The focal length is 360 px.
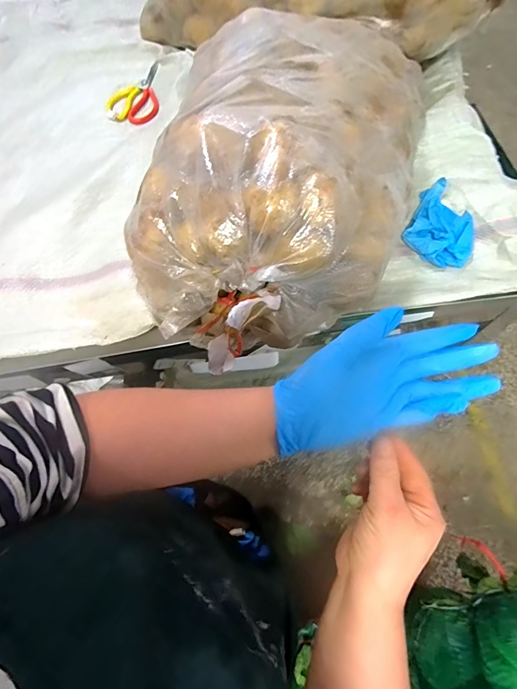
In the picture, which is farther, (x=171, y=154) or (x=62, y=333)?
(x=62, y=333)

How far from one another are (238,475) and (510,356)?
3.845 ft

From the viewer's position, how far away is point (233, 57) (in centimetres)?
48.4

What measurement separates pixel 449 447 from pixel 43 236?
1.384 m

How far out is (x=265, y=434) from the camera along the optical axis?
0.297 m

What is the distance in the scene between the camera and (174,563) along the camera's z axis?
0.848ft

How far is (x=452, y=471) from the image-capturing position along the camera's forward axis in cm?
129.5

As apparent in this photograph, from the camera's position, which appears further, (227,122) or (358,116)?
(358,116)

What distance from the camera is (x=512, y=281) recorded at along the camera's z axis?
0.537 m

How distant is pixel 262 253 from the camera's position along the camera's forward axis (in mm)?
378

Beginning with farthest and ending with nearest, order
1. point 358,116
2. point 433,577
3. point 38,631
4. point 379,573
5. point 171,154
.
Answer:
point 433,577
point 358,116
point 171,154
point 379,573
point 38,631

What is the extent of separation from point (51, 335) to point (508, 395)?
61.76 inches

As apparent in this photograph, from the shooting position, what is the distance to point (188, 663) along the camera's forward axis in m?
0.199

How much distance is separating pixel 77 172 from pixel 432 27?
0.675m

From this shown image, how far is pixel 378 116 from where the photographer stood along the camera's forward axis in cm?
46.9

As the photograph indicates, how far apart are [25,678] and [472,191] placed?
745mm

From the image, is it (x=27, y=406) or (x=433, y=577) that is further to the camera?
(x=433, y=577)

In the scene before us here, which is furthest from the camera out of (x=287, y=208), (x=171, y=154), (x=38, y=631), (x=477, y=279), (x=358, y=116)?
(x=477, y=279)

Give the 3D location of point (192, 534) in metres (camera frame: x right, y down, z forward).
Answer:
(-0.064, 0.187, 0.355)

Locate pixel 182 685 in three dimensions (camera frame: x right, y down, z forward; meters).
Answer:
(-0.040, 0.179, 0.189)

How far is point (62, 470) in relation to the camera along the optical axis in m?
0.268

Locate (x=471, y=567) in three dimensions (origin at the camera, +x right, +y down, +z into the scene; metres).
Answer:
(0.593, 0.621, 1.006)

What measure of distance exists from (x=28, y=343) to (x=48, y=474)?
38.0cm
